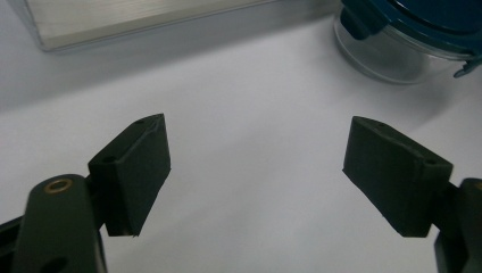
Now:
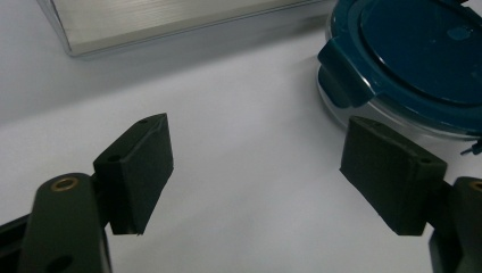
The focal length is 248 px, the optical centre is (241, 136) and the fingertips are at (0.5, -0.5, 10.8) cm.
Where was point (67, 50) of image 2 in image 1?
[39, 44]
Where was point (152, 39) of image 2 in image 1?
[131, 33]
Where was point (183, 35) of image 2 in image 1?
[164, 29]
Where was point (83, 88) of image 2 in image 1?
[58, 83]
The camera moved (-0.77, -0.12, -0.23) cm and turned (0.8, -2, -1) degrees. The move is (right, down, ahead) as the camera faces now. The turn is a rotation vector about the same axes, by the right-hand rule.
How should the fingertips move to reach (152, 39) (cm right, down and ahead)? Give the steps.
Same point in image 1: (131, 33)
Lens distortion: small
With the camera's turn undone = (131, 33) rotated by (-0.8, 2, 1) degrees = (144, 37)
Disparity in x = 144 - 152 = -8 px, too small to triangulate
Depth by eye ≈ 22.8 cm
Right of the camera = (x - centre x) * depth / focal length = (152 - 241) * 22.8 / 248 = -8.2 cm
Down from the camera = (y - centre y) * depth / focal length = (39 - 136) * 22.8 / 248 = -8.9 cm
Offset = (right, down, depth) - fingertips = (-8.2, -8.9, 22.8) - (0.5, -0.5, 10.8) = (-8.7, -8.4, 12.0) cm
Between the fingers? no
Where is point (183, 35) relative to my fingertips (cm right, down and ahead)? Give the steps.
Same point in image 1: (164, 29)
Lens distortion: small
With the camera's turn undone = (164, 29) rotated by (-0.8, 2, 1) degrees = (176, 33)
Disparity in x = 176 - 183 = -7 px, too small to triangulate
Depth by eye ≈ 24.0 cm
Right of the camera = (x - centre x) * depth / focal length = (183 - 241) * 24.0 / 248 = -5.6 cm
Down from the camera = (y - centre y) * depth / focal length = (35 - 136) * 24.0 / 248 = -9.8 cm
Offset = (right, down, depth) - fingertips = (-5.6, -9.8, 24.0) - (0.5, -0.5, 10.8) = (-6.1, -9.3, 13.2) cm
Between the fingers? no
